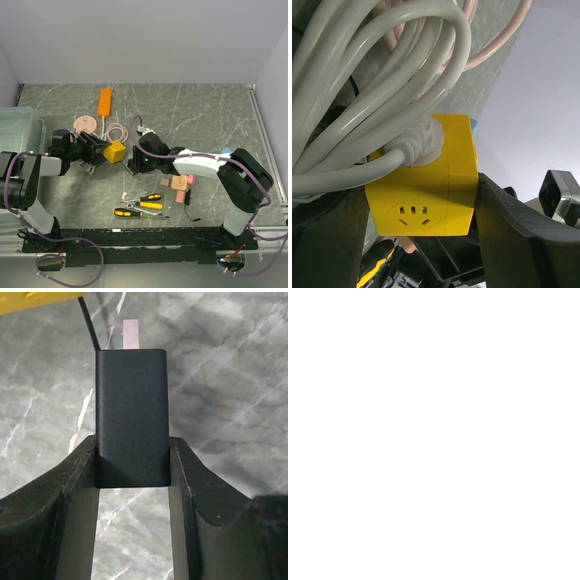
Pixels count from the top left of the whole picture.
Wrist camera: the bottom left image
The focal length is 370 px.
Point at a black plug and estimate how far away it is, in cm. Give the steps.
Location: (131, 417)
Opposite edges: (131, 349), (131, 488)
Size in the image = 488 − 349 = 139 px
Actual size ≈ 5.1 cm
Distance from the camera = focal length × actual size / size in the image = 370 × 5.1 / 139 = 13.6 cm
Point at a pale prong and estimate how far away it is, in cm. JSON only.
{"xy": [131, 332], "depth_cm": 14.9}
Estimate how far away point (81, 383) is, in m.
0.193
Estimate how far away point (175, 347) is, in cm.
16.9
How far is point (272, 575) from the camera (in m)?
0.040
